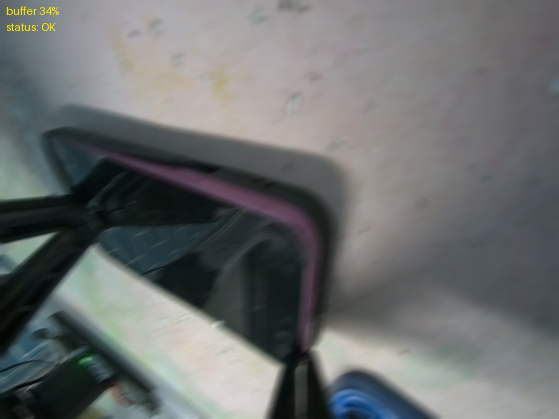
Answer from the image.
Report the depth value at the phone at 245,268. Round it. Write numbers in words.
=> nine centimetres
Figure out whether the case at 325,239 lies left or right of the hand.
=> right
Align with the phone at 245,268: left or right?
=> left
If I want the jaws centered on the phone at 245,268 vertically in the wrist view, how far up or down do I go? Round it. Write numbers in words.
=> three centimetres up
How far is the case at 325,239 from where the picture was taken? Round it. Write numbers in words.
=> eight centimetres
